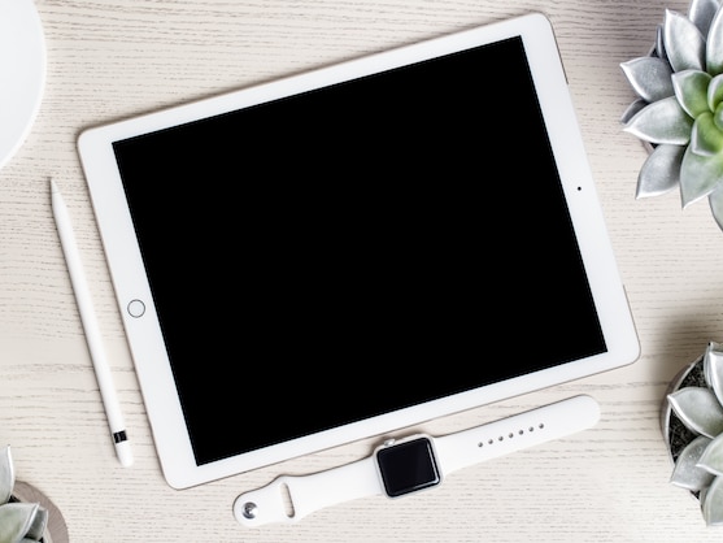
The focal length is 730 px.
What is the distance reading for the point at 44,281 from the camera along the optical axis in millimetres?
569

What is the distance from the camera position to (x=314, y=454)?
58 centimetres

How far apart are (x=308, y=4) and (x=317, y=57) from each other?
4 cm

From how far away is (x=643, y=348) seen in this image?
60cm

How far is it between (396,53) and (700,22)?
0.71 ft

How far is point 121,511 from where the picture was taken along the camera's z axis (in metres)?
0.58

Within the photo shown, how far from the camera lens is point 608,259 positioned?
59cm

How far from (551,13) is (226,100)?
0.27 meters

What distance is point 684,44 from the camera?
1.61 ft

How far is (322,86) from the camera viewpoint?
0.57 metres

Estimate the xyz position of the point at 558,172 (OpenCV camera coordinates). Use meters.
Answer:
(0.16, -0.08, 0.58)

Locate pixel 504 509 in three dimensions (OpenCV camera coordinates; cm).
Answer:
(12, 19, 60)

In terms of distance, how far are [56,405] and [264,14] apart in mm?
346

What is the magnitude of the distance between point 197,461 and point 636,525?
359 millimetres

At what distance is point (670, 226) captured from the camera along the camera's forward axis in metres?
0.60

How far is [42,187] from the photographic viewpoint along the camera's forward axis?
22.4 inches

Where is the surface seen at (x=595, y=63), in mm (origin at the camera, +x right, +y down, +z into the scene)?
(187, -167, 590)

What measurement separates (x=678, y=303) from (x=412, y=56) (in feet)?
0.96
